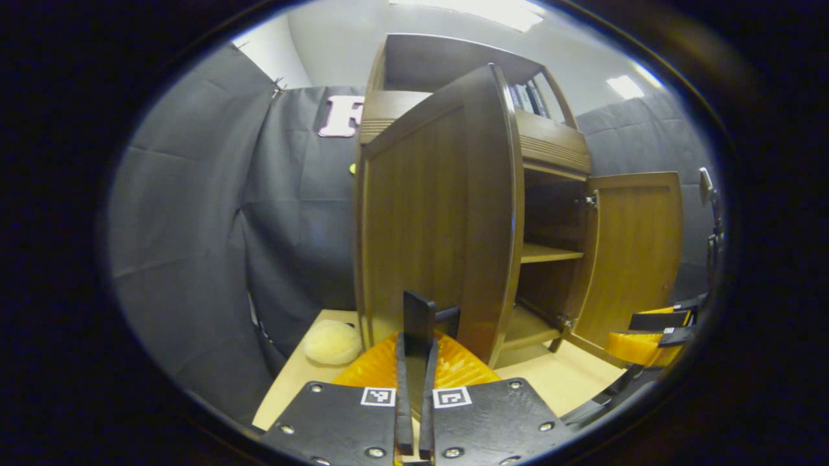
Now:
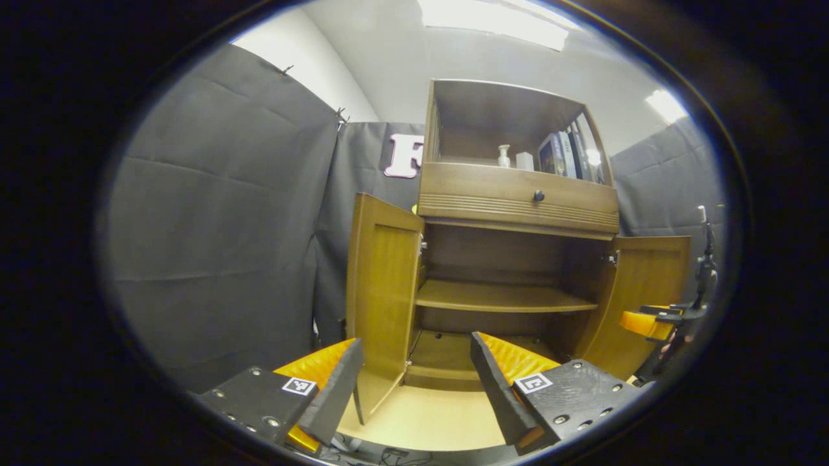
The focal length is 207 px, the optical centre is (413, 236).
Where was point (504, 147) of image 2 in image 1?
hidden
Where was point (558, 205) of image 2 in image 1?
[530, 137]
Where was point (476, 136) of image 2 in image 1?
[422, 91]
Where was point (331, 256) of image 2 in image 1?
[261, 232]
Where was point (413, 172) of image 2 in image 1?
[351, 131]
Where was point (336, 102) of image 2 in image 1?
[275, 73]
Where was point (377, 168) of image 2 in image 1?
[310, 130]
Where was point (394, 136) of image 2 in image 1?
[332, 97]
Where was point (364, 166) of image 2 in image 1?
[296, 128]
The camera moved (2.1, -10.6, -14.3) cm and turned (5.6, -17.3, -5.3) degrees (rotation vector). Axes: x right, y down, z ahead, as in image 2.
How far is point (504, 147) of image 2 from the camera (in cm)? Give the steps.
Same point in image 1: hidden, so can't triangulate
Depth by eye ≈ 71.0 cm
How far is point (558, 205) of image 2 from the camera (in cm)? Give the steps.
Same point in image 1: (530, 137)
Lens distortion: too large to triangulate
Depth by eye ≈ 44.2 cm
